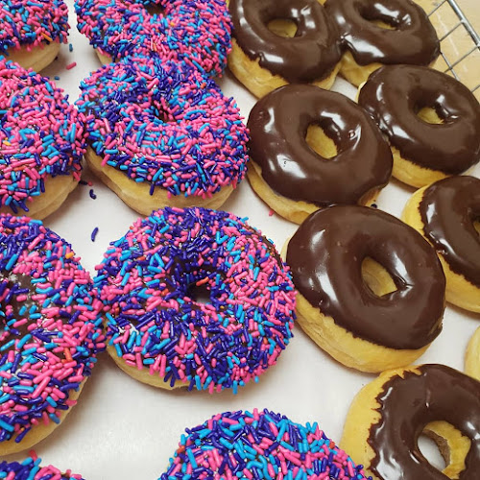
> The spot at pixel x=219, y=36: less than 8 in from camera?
No
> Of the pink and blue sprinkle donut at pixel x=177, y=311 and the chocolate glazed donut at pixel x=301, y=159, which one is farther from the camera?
The chocolate glazed donut is the farther one.
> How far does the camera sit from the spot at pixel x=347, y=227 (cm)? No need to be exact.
Its depth is about 42 cm.
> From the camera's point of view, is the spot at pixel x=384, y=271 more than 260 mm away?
Yes
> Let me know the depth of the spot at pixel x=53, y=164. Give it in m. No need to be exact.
I'd estimate 0.40 m.
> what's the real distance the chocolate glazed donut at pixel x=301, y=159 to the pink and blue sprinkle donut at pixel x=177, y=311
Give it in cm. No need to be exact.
Approximately 11 cm.
